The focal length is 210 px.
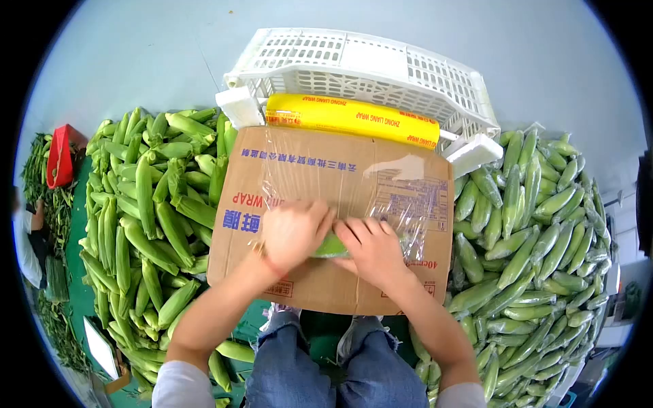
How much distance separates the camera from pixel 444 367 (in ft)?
0.77

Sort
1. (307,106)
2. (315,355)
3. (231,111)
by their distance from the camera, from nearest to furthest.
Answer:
(231,111) < (307,106) < (315,355)

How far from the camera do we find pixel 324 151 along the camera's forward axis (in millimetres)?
414

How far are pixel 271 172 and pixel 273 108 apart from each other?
171 mm

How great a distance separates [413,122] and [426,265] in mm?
320

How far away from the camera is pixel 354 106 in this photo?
0.44 metres

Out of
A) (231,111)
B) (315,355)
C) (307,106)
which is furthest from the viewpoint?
(315,355)

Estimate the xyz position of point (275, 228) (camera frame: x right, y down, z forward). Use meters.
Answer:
(-0.076, 0.032, 0.267)

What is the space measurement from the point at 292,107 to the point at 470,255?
63.0 centimetres

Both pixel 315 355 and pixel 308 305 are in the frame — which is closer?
pixel 308 305

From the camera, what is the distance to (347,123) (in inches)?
17.59

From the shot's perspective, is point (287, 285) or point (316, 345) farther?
point (316, 345)

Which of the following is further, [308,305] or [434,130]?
[434,130]

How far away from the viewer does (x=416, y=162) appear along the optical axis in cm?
42.1

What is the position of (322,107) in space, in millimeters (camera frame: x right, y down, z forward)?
(-24, -218, 440)

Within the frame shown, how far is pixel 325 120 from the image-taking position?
1.473ft

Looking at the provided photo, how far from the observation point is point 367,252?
30.6 centimetres

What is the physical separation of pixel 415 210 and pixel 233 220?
1.164 ft

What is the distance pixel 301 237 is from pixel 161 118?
28.80 inches

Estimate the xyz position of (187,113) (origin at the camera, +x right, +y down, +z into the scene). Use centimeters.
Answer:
(-56.0, -34.9, 60.6)

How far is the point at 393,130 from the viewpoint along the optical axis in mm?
445

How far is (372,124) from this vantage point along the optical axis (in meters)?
0.44

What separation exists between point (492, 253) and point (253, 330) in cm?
79.2
